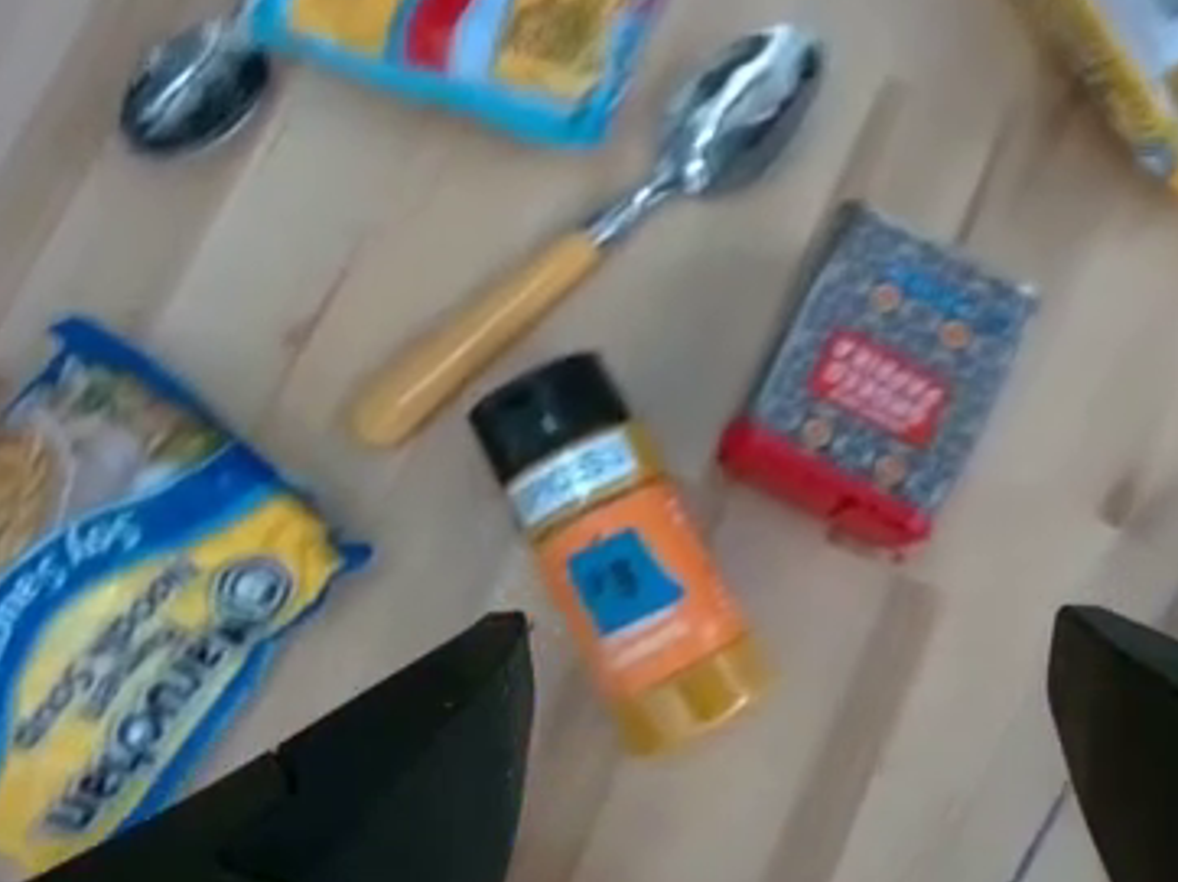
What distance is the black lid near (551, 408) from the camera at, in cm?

About 29.4 centimetres.

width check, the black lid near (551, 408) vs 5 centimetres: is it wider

No.

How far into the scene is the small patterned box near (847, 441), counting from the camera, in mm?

About 295 millimetres.

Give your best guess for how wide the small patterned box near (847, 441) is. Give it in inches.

About 2.4 inches.

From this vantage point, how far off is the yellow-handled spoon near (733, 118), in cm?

About 33.6 centimetres.

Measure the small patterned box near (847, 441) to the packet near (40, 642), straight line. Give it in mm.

About 228 millimetres.

